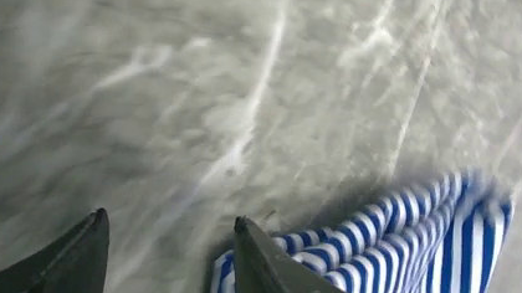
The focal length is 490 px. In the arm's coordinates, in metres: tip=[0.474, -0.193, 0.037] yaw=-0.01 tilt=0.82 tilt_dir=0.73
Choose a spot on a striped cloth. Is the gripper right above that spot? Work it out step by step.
Striped cloth: pixel (413, 255)
Spot straight below the gripper: (137, 204)
Offset right in the picture ≈ 0.152 m
Offset up in the picture ≈ -0.062 m
Picture right, in the arm's axes = (cos(yaw), sin(yaw)) = (cos(-0.01), sin(-0.01)) = (1.000, -0.010)
Picture up, in the arm's axes = (-sin(yaw), cos(yaw)) = (0.010, 1.000)
Move = offset right × picture right + offset up × picture up = 0.152 × (1.000, -0.010) + (-0.062) × (0.010, 1.000) = (0.151, -0.064) m
Target = tip + move = (0.474, -0.193) + (0.151, -0.064) = (0.625, -0.257) m
Distance to move = √(0.151² + (-0.064)²) = 0.164 m
Lined up (within 0.02 m)? 0.164 ≥ 0.02, so no
